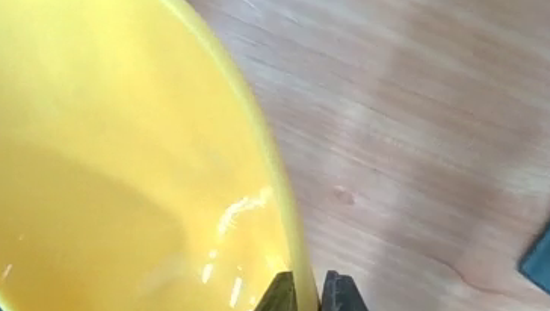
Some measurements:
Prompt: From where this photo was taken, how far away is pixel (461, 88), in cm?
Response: 21.9

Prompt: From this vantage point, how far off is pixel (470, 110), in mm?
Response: 220

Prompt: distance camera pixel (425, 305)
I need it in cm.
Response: 25.0

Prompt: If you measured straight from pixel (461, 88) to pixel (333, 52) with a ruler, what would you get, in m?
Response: 0.046

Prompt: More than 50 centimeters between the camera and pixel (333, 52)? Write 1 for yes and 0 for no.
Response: 0

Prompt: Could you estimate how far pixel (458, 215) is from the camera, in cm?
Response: 23.4

